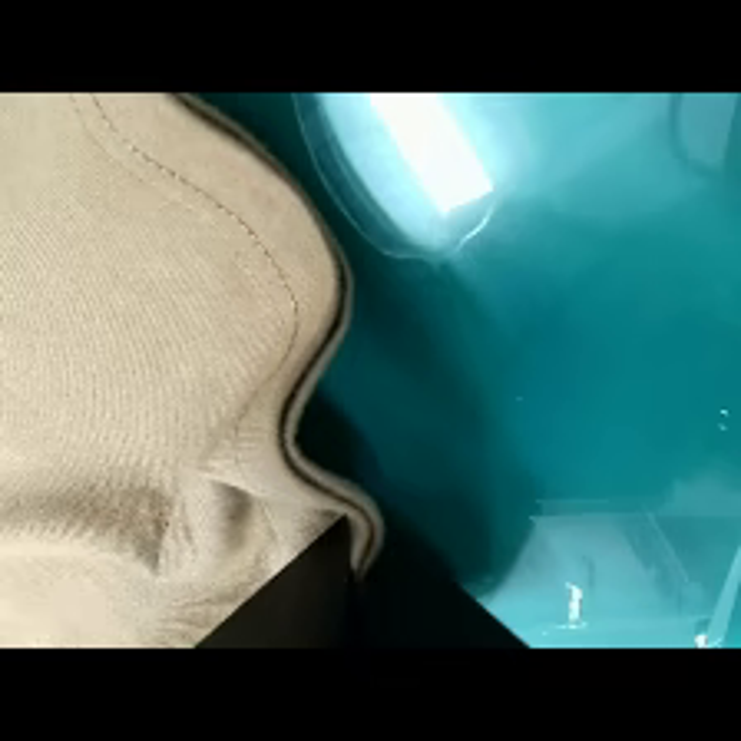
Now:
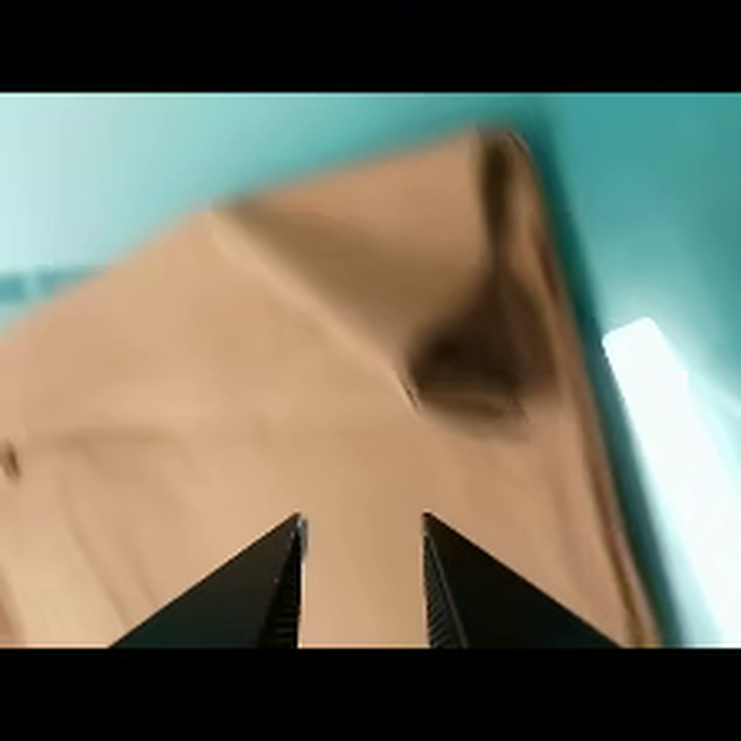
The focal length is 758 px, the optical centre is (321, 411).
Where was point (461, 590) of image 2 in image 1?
on the gripper
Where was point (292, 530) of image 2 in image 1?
on the gripper
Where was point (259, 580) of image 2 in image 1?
on the gripper
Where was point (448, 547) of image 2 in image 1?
on the gripper
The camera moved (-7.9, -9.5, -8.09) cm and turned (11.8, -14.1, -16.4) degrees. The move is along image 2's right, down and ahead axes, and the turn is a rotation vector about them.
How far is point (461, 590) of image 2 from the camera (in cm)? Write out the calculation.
Same point in image 1: it moves with the camera, so can't triangulate
Depth by eye ~ 12.2 cm
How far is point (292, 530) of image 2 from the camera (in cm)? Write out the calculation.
Same point in image 1: it moves with the camera, so can't triangulate
Depth by eye ~ 15.0 cm
